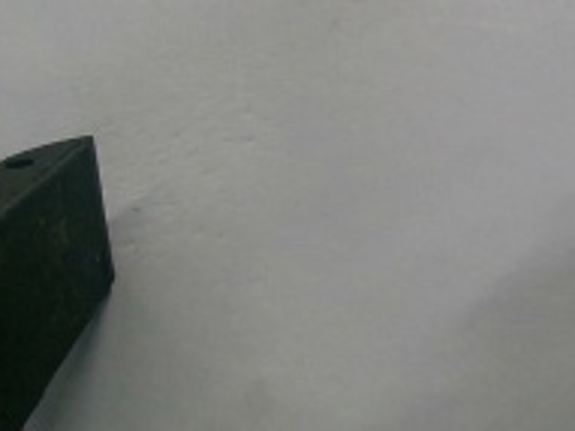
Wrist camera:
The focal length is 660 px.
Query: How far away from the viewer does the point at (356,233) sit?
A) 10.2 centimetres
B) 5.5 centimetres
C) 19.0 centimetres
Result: A) 10.2 centimetres
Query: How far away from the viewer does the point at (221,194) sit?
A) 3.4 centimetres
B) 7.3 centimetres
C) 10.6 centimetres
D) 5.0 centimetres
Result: C) 10.6 centimetres
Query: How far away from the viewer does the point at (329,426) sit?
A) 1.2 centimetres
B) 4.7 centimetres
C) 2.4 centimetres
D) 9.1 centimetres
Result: D) 9.1 centimetres
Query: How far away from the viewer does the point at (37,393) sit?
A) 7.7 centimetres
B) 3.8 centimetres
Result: A) 7.7 centimetres
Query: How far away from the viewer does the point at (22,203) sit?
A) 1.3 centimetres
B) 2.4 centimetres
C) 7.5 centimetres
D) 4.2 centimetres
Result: C) 7.5 centimetres
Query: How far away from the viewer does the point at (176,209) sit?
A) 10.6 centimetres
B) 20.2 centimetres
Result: A) 10.6 centimetres
